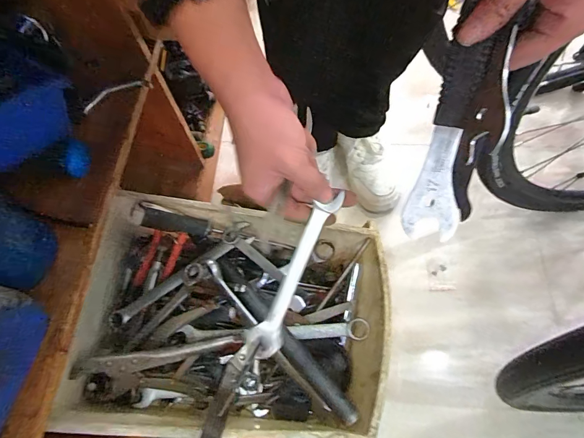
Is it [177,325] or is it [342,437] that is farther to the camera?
[177,325]

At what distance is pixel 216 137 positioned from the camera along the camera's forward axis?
83.7 cm

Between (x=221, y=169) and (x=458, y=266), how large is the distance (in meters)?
0.56

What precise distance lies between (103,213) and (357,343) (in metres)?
0.40

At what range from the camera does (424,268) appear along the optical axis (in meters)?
0.68

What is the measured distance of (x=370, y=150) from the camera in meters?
0.70

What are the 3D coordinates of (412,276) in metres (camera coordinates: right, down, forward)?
(0.234, 0.111, 0.685)

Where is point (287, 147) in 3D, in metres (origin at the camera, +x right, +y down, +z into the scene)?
(-0.003, -0.057, 0.279)

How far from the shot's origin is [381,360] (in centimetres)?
46.1

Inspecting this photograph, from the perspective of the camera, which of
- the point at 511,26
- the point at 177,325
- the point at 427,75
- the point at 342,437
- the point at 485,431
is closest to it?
the point at 511,26

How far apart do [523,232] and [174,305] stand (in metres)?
0.68

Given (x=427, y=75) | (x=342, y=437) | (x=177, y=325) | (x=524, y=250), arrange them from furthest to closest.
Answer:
(x=427, y=75) → (x=524, y=250) → (x=177, y=325) → (x=342, y=437)

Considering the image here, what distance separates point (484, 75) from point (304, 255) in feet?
0.68

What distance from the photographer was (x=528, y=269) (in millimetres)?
670

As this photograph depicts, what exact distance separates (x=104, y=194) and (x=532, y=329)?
2.438ft

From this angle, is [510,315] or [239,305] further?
[510,315]

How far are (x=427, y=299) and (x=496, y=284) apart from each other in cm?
13.2

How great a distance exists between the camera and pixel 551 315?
25.48 inches

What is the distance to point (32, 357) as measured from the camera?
1.036 feet

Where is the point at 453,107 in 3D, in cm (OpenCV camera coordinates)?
(12.8, -8.8, 27.9)

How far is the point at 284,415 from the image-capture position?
542 millimetres

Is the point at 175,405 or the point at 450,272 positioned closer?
the point at 175,405

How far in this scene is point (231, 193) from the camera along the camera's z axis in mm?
627
